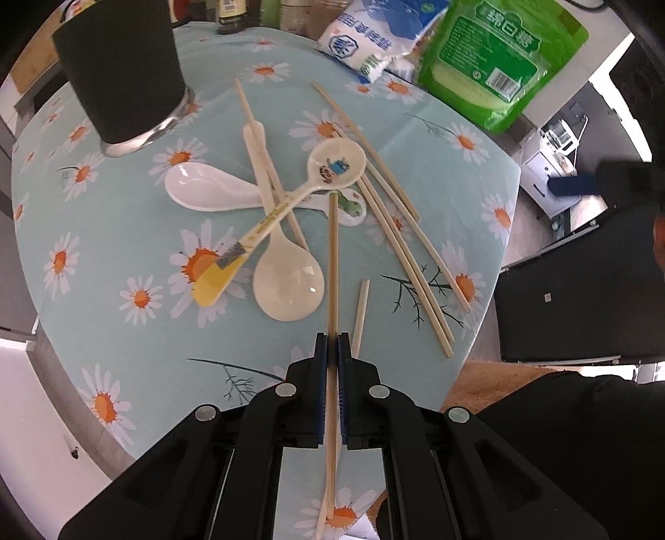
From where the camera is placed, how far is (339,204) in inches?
6.94

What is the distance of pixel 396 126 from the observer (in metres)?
0.220

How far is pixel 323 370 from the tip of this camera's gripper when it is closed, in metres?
0.039

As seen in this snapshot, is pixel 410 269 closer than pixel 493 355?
Yes

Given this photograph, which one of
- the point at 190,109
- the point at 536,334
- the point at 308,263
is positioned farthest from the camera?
the point at 536,334

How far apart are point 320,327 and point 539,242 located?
1.926 meters

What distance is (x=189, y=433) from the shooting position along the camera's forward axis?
0.176 ft

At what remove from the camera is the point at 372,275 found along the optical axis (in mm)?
171

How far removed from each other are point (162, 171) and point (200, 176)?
60 mm

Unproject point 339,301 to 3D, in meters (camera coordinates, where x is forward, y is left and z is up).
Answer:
(0.163, -0.003, -0.015)

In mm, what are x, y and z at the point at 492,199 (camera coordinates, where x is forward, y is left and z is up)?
(216, -161, 79)

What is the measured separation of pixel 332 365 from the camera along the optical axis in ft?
0.377

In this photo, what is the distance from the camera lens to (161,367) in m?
0.131

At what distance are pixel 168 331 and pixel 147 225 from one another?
8.3 cm

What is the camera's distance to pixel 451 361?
0.538 feet

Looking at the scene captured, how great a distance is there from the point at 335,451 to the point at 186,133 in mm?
273

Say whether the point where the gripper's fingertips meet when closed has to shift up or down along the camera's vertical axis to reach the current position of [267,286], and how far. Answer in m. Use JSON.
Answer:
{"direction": "up", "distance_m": 0.030}

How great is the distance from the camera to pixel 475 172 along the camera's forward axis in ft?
0.730

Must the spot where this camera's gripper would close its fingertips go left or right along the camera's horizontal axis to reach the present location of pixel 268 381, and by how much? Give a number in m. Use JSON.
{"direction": "left", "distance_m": 0.039}

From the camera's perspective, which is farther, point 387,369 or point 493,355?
point 493,355

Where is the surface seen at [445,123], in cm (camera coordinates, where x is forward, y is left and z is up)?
(23.8, -12.9, 17.9)

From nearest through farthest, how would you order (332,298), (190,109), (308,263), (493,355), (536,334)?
(332,298)
(308,263)
(190,109)
(536,334)
(493,355)

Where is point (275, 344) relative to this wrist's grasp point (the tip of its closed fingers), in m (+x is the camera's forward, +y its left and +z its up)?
(0.018, 0.035, -0.006)

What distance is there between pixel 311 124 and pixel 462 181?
152mm

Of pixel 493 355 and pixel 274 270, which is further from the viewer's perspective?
pixel 493 355

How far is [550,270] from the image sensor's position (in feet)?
2.461

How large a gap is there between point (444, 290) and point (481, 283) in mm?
41
